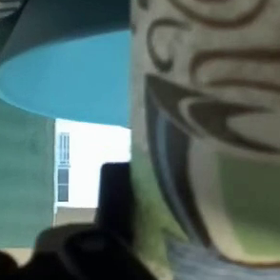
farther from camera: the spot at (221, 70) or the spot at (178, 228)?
spot at (178, 228)

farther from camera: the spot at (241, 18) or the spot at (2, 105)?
spot at (2, 105)

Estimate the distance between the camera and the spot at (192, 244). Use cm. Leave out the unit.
12.1

